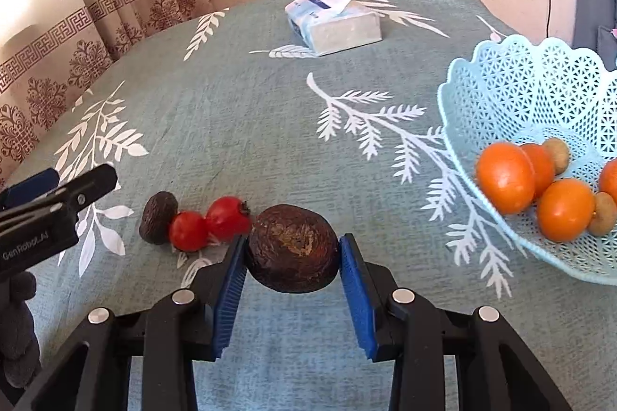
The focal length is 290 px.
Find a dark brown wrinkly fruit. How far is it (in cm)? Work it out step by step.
Pixel: (292, 244)
Opposite edges: (283, 292), (304, 208)
Apparent size = sqrt((304 - 283)^2 + (292 - 208)^2) = 87 px
Actual size: about 3.5 cm
Depth = focal length * actual size / apparent size = 290 * 3.5 / 87 = 11.7 cm
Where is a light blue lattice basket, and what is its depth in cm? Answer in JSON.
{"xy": [518, 91], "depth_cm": 18.4}
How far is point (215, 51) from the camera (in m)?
0.422
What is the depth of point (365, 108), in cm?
24.6
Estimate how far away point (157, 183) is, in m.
0.245
